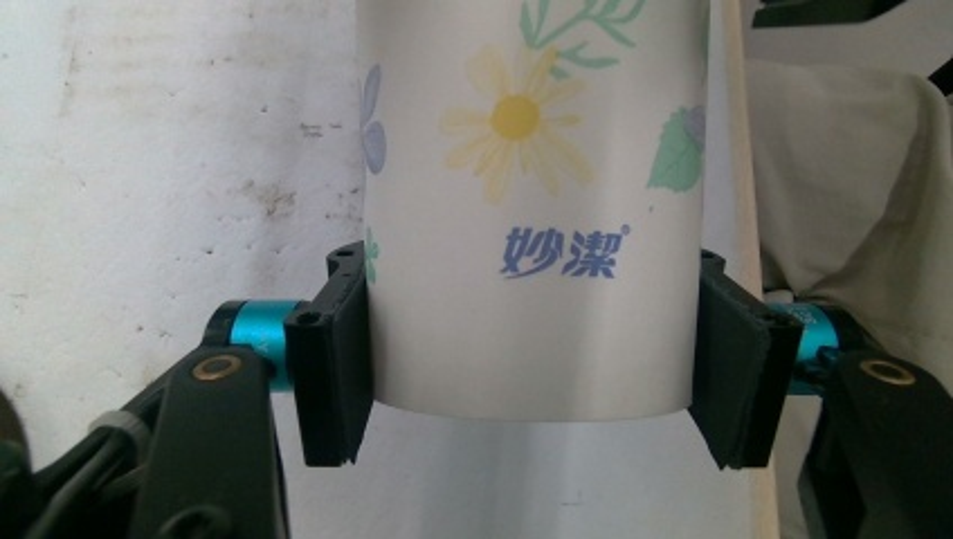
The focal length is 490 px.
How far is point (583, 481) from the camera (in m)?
0.17
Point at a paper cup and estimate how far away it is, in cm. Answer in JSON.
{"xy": [531, 95], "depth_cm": 5.6}
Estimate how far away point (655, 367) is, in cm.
6.2
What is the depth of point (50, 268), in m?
0.18
